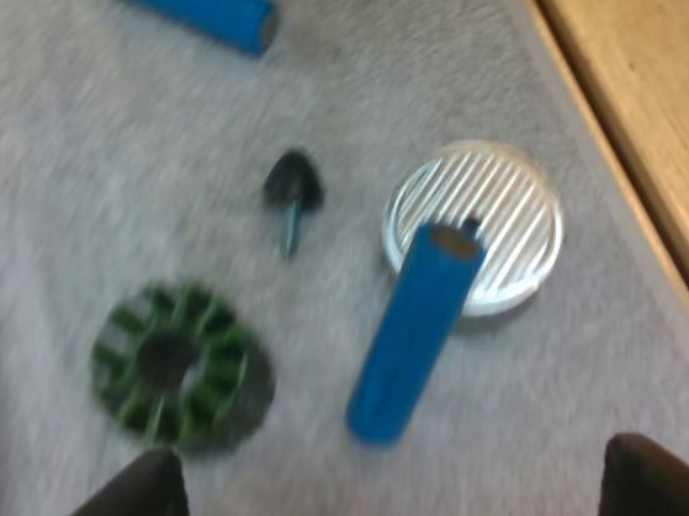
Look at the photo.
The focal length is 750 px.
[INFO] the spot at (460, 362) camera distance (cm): 21
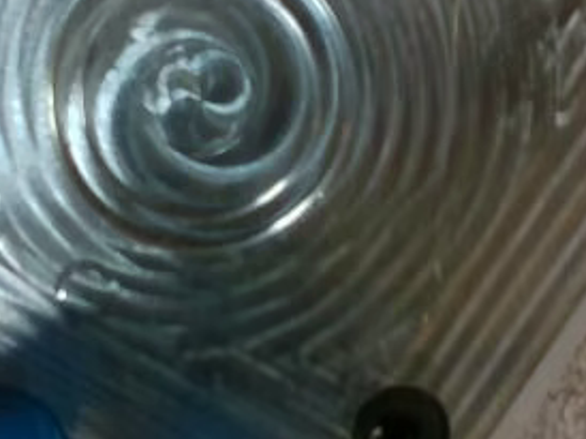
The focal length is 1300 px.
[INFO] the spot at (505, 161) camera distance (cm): 14
